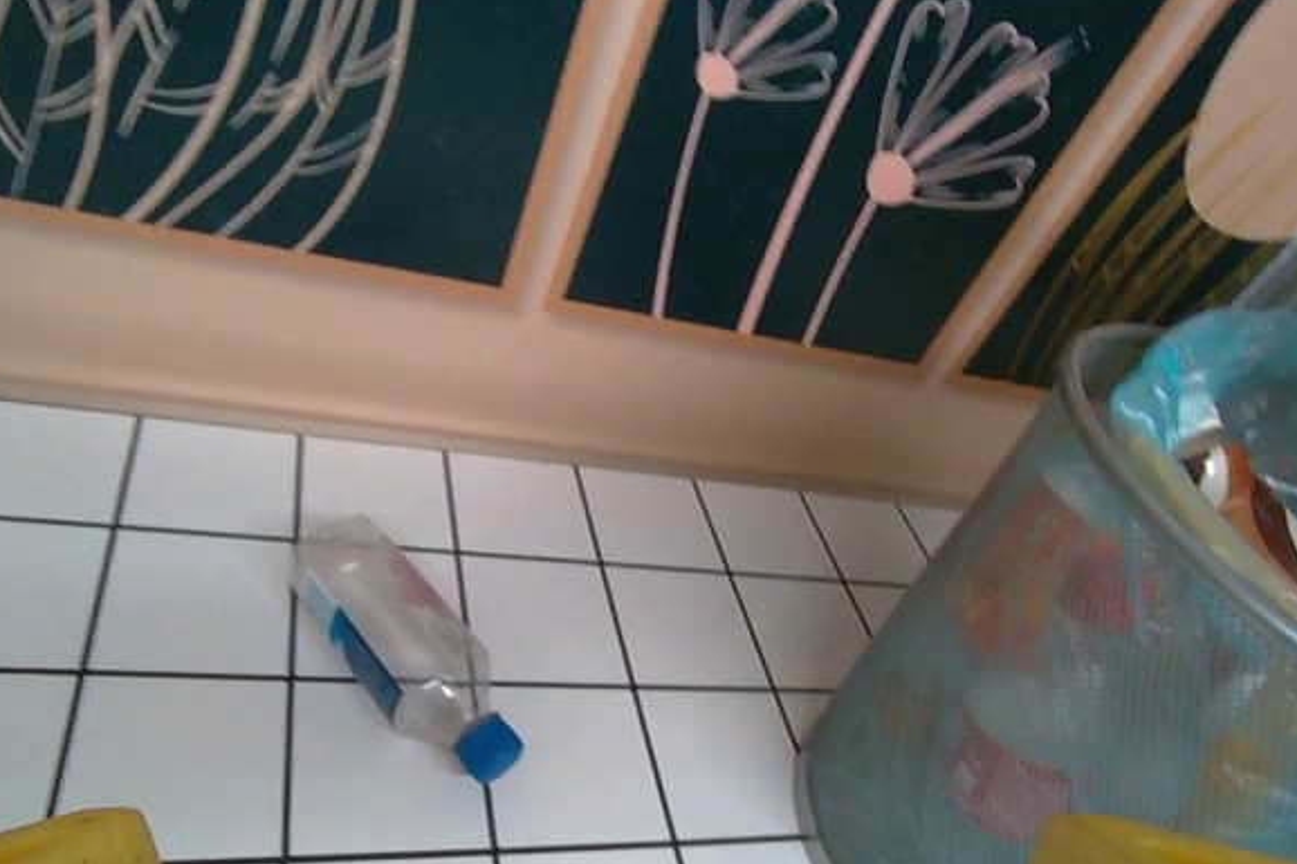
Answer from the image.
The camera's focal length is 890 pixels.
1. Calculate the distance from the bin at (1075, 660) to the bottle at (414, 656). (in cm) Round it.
~30cm
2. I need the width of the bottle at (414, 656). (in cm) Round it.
~6cm
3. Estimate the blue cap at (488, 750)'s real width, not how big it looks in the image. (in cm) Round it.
~3cm
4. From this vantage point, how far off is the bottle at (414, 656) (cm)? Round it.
~45cm
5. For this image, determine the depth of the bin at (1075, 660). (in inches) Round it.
~14in
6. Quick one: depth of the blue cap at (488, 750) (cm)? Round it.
~44cm
